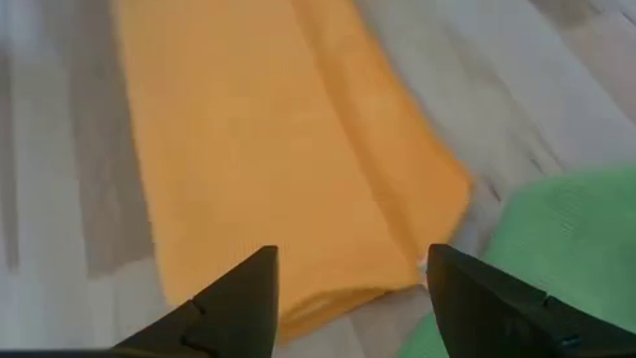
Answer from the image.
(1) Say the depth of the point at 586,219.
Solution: Roughly 182 mm.
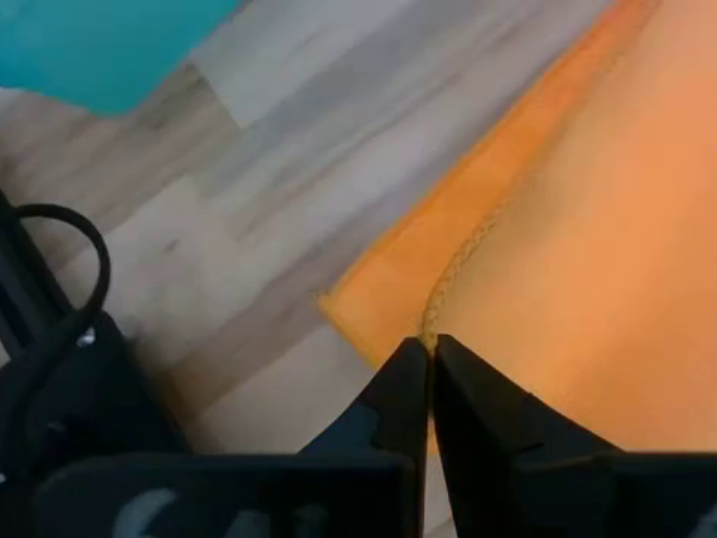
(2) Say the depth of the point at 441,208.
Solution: Roughly 188 mm.
